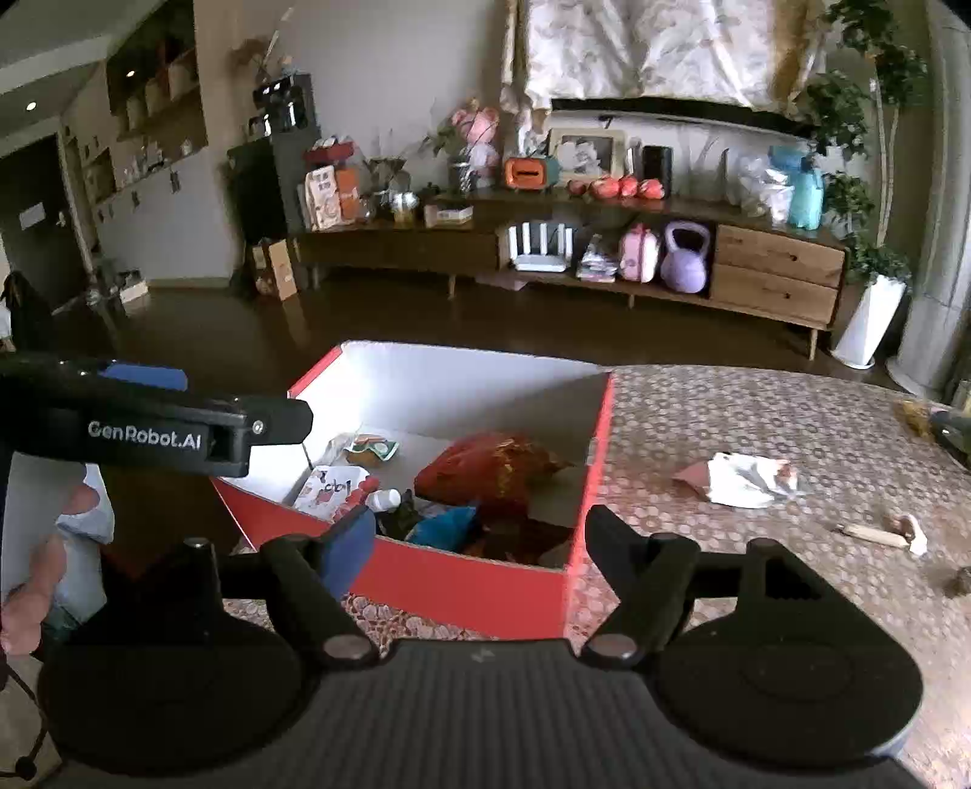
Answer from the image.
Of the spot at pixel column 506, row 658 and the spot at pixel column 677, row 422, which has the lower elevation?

The spot at pixel column 677, row 422.

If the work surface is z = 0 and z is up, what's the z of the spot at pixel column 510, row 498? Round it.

Approx. 5 cm.

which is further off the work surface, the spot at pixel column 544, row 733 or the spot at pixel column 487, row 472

The spot at pixel column 544, row 733.

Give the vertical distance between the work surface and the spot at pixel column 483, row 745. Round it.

Approx. 27 cm.

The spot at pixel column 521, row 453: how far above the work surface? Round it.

Approx. 6 cm.

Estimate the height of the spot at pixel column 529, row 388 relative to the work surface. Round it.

Approx. 8 cm.

